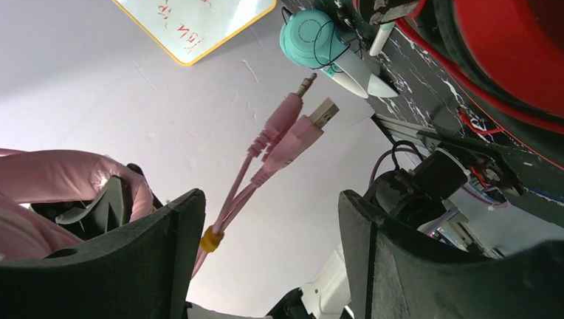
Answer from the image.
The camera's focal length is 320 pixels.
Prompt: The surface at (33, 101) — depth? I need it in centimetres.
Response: 70.7 cm

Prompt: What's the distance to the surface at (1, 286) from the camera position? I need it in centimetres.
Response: 4.6 cm

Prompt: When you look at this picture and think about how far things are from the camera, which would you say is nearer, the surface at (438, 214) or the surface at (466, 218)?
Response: the surface at (438, 214)

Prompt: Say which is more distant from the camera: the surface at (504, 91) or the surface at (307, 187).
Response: the surface at (307, 187)

